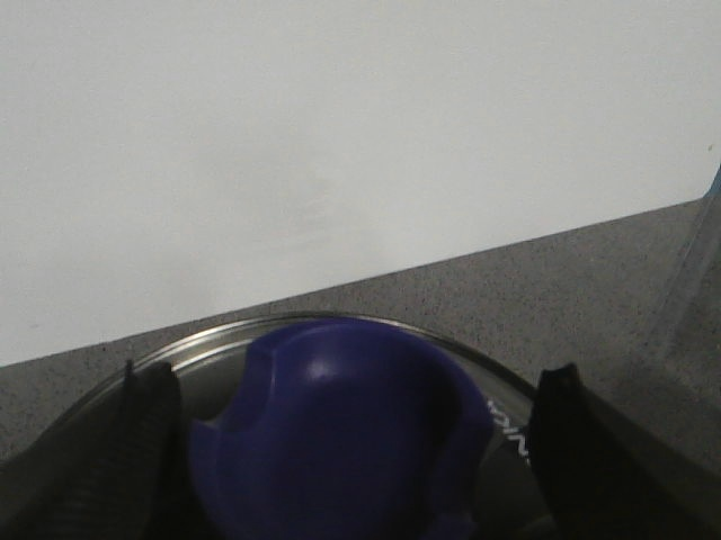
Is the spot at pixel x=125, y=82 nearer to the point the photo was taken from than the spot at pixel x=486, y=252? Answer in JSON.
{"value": true}
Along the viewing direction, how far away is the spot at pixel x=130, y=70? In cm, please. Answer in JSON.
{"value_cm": 30}
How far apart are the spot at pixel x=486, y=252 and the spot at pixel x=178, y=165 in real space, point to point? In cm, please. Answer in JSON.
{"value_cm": 30}
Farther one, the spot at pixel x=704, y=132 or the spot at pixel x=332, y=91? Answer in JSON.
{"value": "spot at pixel x=704, y=132"}
